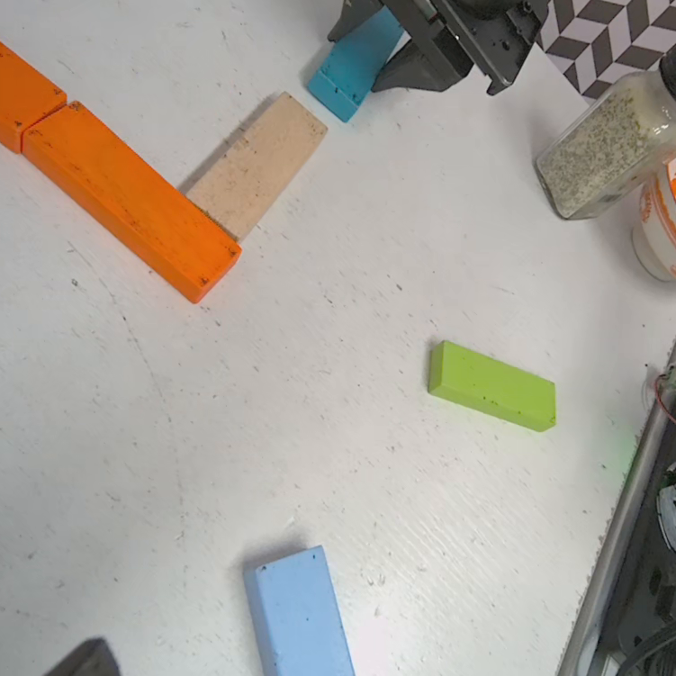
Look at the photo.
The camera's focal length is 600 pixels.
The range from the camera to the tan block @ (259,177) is 287 mm.
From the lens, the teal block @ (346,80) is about 340 mm away.
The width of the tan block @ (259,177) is 31 mm.
